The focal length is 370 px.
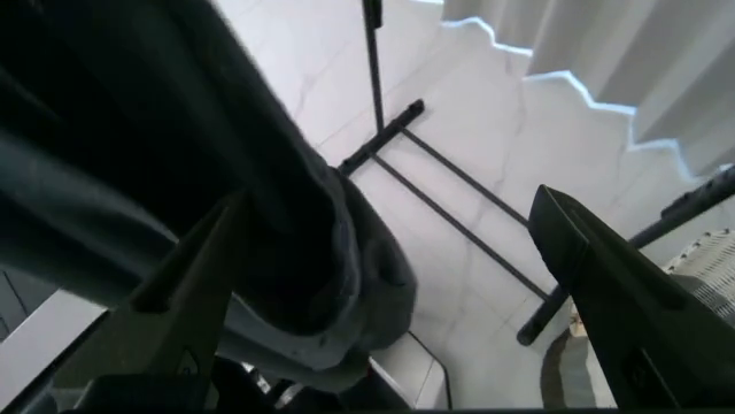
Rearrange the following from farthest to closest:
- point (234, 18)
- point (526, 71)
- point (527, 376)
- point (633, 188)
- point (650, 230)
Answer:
point (234, 18) → point (526, 71) → point (633, 188) → point (527, 376) → point (650, 230)

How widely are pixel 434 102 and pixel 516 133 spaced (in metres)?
0.298

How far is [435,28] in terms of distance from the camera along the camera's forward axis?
147.5 cm

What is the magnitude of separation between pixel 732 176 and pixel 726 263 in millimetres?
258

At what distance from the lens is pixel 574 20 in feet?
3.734

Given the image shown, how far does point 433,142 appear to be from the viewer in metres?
1.254

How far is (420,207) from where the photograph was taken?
45.60 inches

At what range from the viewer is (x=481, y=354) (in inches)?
38.32

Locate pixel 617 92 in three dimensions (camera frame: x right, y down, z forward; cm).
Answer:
(81.6, -37.0, 118.9)

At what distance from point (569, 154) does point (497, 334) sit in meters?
0.622

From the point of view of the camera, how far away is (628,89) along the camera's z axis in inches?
45.59

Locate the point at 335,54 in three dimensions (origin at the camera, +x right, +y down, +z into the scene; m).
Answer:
(-0.112, -0.600, 1.465)

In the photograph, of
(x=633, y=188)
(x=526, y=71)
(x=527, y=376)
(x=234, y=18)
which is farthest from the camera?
(x=234, y=18)

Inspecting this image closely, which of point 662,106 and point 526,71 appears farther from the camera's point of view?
point 526,71

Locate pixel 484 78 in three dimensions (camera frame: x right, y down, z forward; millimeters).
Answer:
(435, -467, 1350)

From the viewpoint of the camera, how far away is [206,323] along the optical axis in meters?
0.105

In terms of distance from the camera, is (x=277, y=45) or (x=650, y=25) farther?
(x=277, y=45)

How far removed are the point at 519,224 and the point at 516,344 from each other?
338 mm

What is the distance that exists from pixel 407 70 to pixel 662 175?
89.9 centimetres

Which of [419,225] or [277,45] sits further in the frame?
[277,45]

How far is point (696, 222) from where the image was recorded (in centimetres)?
105.0

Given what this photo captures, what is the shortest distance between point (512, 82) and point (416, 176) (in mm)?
519

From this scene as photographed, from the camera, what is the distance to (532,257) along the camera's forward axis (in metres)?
1.056
